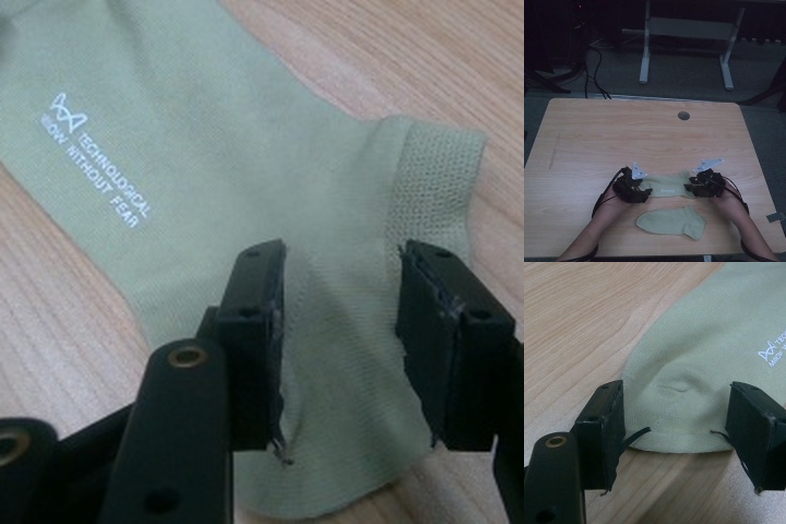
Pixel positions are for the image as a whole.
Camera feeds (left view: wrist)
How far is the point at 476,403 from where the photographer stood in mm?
70

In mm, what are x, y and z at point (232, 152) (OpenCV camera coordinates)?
(-8, -30, 130)

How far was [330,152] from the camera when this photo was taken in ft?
0.418

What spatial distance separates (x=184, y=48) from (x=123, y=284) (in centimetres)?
7.4

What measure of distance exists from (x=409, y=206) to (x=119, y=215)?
7.3cm

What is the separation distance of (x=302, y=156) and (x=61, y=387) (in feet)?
0.270

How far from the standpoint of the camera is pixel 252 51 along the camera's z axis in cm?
14.1

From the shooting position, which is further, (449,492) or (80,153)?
(80,153)

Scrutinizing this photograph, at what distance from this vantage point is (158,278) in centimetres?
11.9

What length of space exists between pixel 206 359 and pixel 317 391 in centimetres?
4.4

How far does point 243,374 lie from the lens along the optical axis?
7.3cm

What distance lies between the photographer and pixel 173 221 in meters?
0.124

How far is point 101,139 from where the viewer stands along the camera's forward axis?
0.441ft

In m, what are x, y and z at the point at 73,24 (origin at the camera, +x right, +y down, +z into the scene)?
(-0.058, -0.073, 0.149)

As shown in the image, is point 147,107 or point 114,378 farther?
point 147,107

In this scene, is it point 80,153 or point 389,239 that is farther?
point 80,153

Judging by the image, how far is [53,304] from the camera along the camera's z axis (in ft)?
0.391
